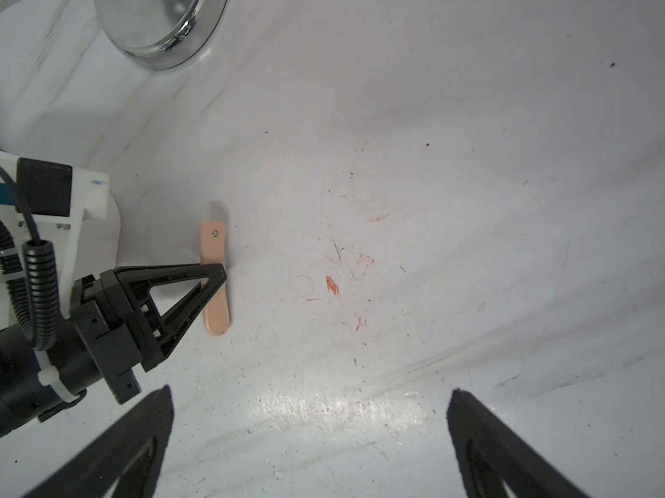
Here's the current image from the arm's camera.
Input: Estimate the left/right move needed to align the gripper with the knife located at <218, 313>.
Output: Left: 87mm
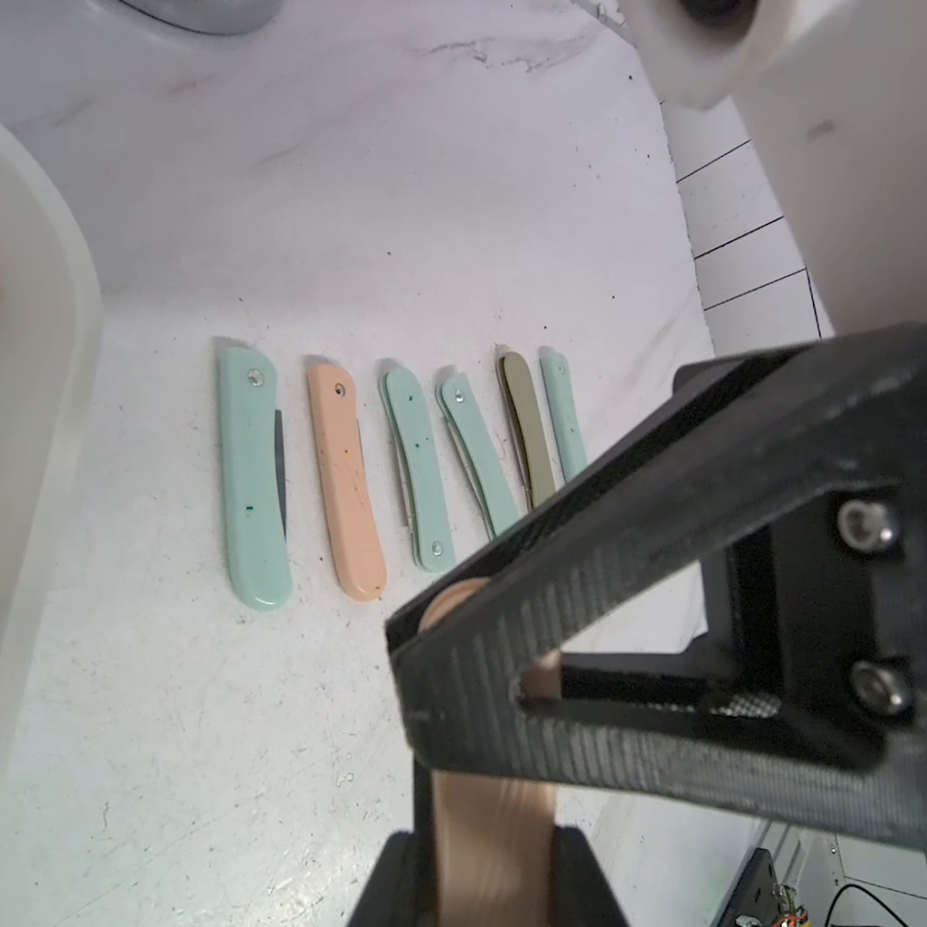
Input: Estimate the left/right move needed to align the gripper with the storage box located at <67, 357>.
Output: Left: 96mm
